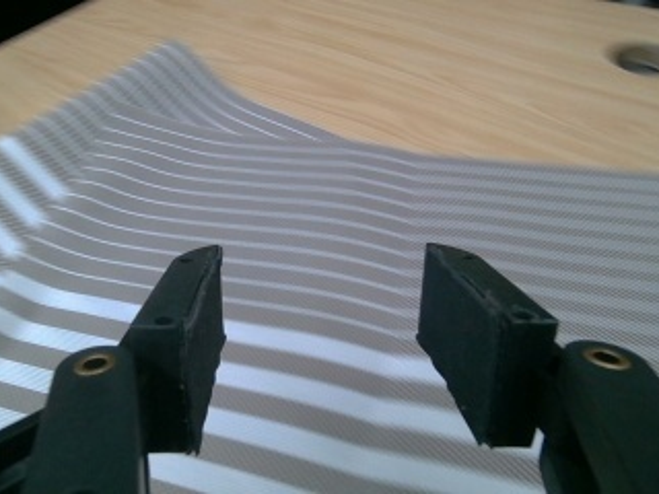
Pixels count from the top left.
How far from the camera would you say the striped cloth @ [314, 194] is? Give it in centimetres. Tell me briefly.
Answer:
In this image, the depth of the striped cloth @ [314, 194] is roughly 28.9 cm.
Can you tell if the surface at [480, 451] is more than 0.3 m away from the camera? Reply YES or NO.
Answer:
NO.
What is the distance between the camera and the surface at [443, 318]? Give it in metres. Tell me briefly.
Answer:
Measured from the camera, the surface at [443, 318] is 0.093 m away.
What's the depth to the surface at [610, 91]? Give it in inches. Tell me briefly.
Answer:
Relative to the camera, the surface at [610, 91] sits at a depth of 13.6 in.
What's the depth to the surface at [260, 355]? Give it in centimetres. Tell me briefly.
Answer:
The surface at [260, 355] is at a depth of 22.2 cm.
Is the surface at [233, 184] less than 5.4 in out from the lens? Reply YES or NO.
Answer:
NO.
